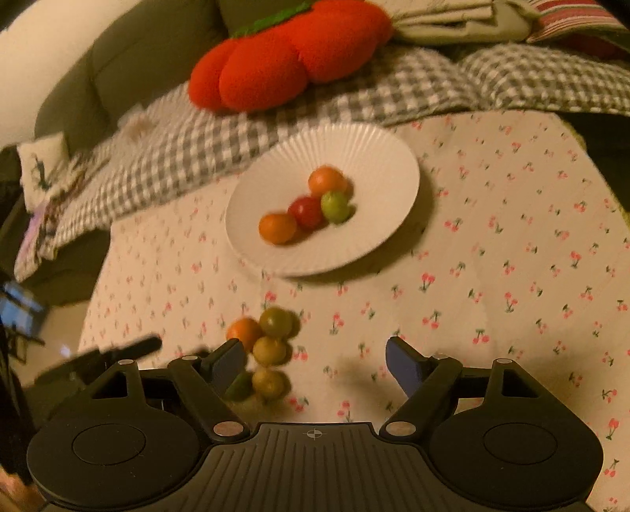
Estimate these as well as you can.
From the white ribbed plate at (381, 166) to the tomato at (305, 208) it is 3.8 inches.
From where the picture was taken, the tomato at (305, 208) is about 11.6 inches away.
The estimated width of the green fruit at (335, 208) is 1.1 inches.
